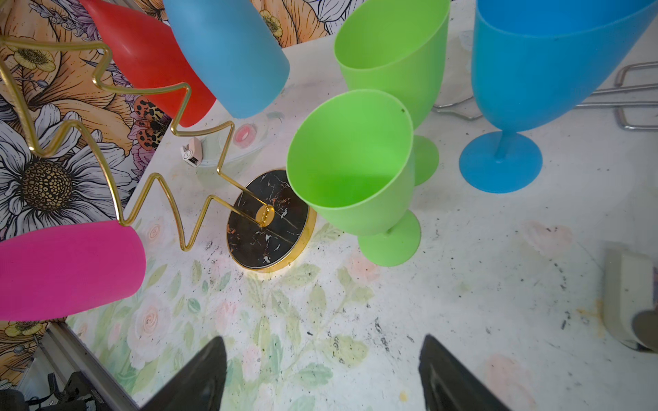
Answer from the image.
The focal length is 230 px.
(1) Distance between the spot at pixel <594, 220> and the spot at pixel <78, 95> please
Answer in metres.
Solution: I'd say 0.927 metres.
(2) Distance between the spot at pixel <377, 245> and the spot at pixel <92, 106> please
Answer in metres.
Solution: I'd say 0.750 metres.
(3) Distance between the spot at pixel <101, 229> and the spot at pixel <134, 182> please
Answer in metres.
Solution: I'd say 0.550 metres.
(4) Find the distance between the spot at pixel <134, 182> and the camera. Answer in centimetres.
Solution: Roughly 65.5 centimetres.
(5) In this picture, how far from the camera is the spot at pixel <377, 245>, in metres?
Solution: Roughly 0.280 metres from the viewpoint.
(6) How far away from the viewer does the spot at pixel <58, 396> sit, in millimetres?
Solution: I'd say 403 millimetres.
